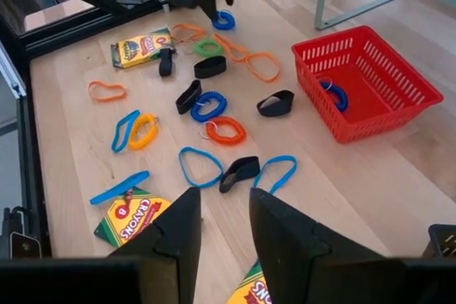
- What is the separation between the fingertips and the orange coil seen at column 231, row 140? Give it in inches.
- 10.5 inches
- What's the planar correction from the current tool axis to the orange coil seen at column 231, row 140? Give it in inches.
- 1.1 inches to the right; 2.4 inches down
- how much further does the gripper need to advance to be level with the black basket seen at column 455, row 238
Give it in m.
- 0.099 metres
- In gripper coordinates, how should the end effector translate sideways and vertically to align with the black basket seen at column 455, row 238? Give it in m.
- 0.204 metres to the right; 0.096 metres down
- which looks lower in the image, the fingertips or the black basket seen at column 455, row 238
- the black basket seen at column 455, row 238
